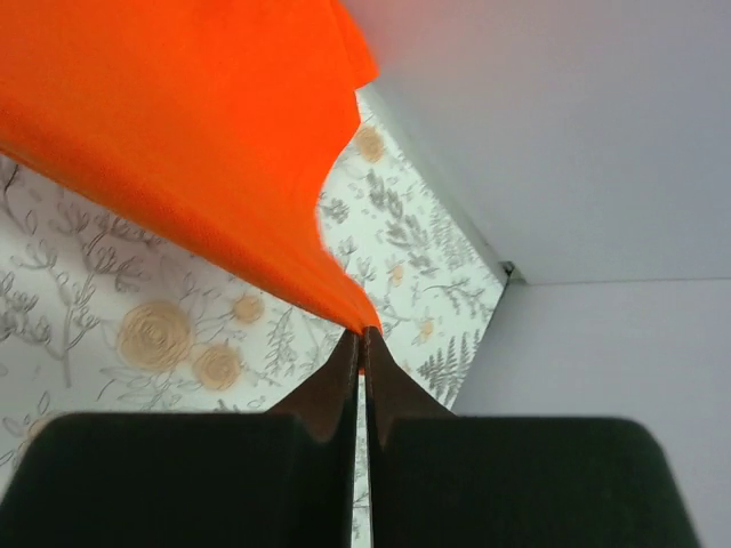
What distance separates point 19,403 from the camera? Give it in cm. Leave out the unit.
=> 20.7
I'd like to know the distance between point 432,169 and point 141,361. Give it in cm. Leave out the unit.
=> 28.3
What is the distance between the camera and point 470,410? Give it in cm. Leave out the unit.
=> 43.2
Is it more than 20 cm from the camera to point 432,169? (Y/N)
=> Y
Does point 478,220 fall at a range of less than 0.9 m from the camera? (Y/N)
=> Y
